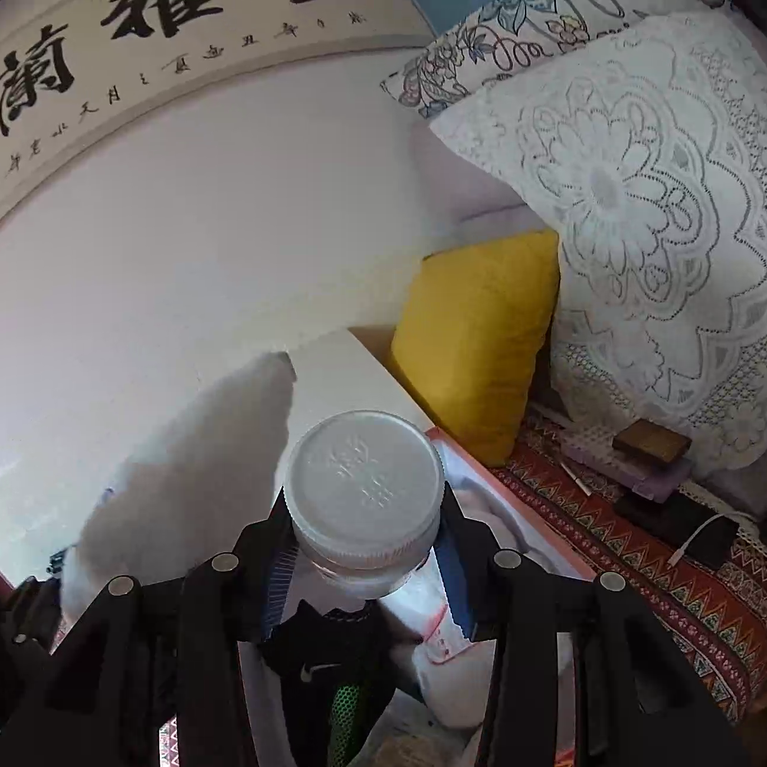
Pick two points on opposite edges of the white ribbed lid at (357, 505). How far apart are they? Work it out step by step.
Real size ≈ 4.7 cm
Edge pixels: (304, 554), (429, 440)
Size in the image = sqrt((429 - 304)^2 + (554 - 440)^2) = 169 px
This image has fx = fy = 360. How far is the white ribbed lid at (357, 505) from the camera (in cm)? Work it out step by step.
Depth = focal length * real size / size in the image = 360 * 4.7 / 169 = 10.0 cm
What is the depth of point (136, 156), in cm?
52.6
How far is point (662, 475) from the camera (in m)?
0.34
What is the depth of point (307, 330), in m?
0.77
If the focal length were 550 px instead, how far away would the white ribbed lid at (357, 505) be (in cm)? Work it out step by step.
Depth = focal length * real size / size in the image = 550 * 4.7 / 169 = 15.3 cm
